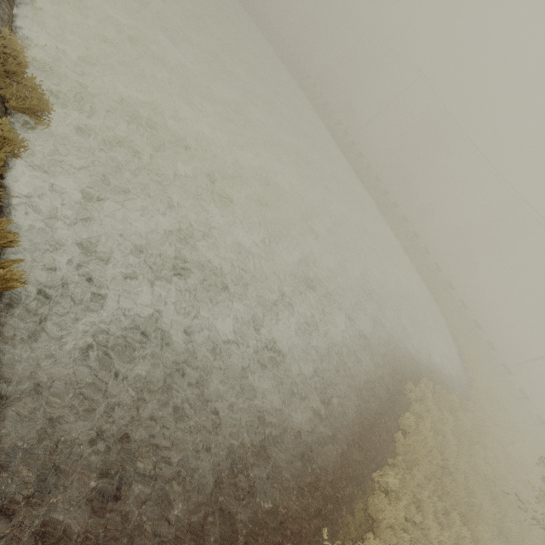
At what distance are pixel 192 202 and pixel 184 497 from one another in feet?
22.1

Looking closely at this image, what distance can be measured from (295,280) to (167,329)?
5161 millimetres

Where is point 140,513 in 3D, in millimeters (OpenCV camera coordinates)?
(-1684, 3090, 3488)

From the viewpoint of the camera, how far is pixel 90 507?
127 inches

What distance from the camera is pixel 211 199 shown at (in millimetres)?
8734

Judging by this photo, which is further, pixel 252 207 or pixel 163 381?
pixel 252 207

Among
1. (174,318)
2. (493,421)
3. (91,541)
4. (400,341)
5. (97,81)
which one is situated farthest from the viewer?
(493,421)

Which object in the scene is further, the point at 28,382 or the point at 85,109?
the point at 85,109

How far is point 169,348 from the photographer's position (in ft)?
16.4

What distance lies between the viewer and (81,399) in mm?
3719

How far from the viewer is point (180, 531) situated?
365 centimetres

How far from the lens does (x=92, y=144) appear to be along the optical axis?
21.6ft

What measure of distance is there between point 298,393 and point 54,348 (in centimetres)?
492

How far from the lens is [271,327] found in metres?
7.20

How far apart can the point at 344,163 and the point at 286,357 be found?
1060 inches

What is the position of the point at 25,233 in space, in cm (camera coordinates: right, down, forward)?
(-402, -63, 443)

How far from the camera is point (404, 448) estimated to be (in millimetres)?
7746

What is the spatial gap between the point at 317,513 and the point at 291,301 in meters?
4.96

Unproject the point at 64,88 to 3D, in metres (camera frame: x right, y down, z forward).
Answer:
(-5.34, -4.71, 6.99)

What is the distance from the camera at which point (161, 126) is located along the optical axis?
9.16m

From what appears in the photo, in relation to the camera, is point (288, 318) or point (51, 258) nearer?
point (51, 258)

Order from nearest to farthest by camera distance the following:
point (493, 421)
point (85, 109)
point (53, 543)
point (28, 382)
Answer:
point (53, 543), point (28, 382), point (85, 109), point (493, 421)

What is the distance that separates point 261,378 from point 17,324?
4307 mm
